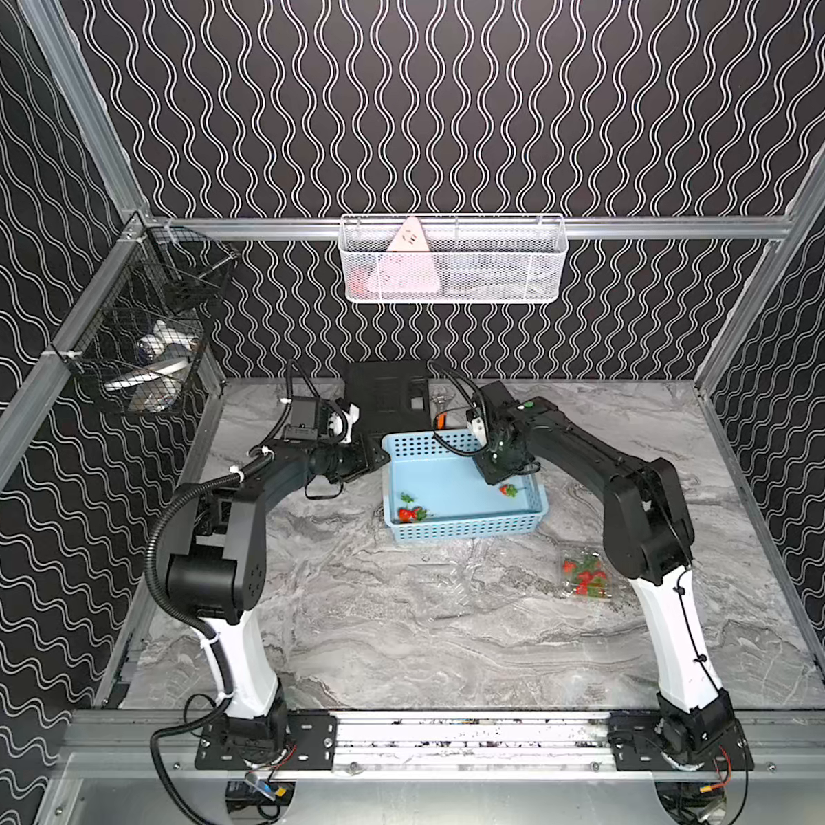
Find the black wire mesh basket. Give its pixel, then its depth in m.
(139, 348), 0.851 m
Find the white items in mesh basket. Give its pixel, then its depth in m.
(162, 356), 0.866 m
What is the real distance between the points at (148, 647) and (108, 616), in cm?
9.9
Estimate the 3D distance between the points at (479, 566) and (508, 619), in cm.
10.5
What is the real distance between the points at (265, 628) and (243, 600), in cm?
39.8
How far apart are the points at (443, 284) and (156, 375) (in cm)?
48.5
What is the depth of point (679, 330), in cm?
114.9
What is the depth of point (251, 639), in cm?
59.1
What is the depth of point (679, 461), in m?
1.083
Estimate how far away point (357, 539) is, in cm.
97.2
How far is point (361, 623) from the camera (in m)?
0.872
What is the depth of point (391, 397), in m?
1.127
